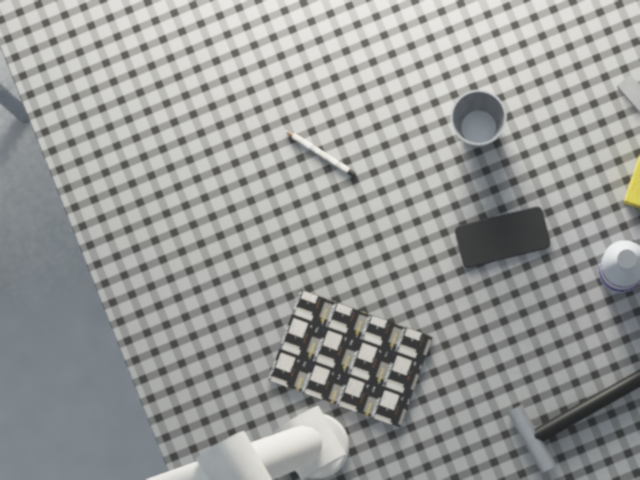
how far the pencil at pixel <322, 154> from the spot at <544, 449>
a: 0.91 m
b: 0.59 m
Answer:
b: 0.59 m
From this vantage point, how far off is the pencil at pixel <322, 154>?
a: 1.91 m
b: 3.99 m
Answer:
b: 3.99 m
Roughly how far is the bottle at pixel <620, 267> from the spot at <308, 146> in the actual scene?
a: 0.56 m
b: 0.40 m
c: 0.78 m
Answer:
a: 0.56 m
